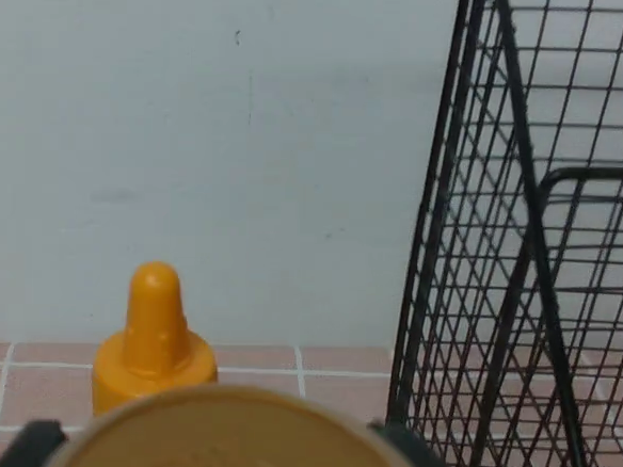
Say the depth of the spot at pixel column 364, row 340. That's 506 mm.
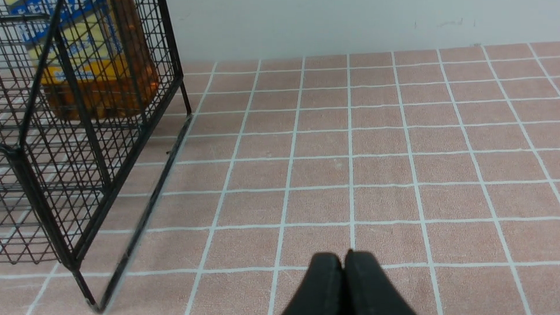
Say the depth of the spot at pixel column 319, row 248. That's 356 mm.
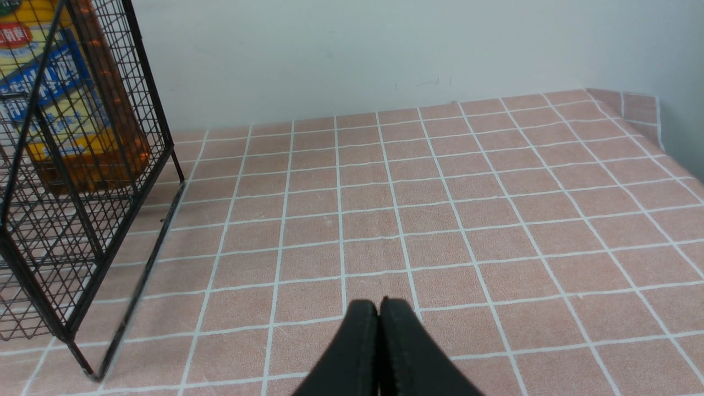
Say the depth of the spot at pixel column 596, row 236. That's 386 mm.
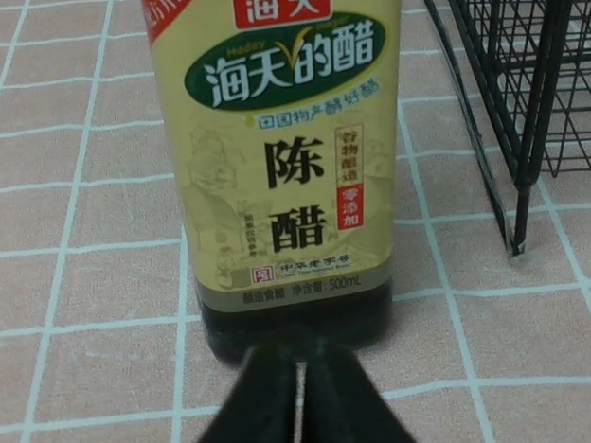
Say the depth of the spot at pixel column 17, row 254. That's 340 mm.
